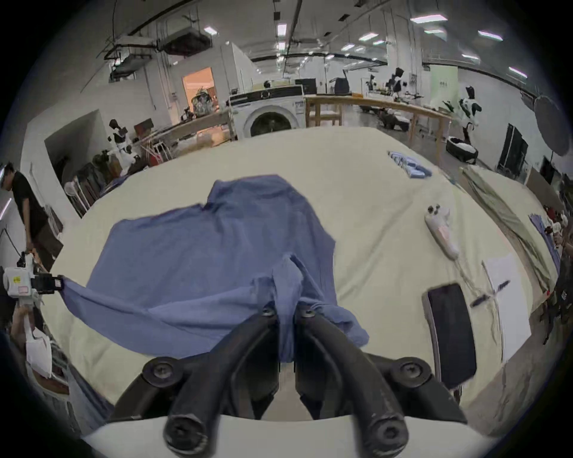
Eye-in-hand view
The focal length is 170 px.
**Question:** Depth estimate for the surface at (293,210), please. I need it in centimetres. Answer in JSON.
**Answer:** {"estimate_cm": 35.5}

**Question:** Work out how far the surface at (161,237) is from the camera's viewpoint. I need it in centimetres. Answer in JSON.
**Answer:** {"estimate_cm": 35.4}

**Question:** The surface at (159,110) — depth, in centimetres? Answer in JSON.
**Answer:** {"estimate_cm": 373.1}

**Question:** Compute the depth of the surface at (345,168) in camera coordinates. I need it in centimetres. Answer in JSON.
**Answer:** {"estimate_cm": 46.6}

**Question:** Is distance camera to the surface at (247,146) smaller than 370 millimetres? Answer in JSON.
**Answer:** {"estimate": false}

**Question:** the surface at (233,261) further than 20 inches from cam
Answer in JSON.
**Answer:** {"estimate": false}

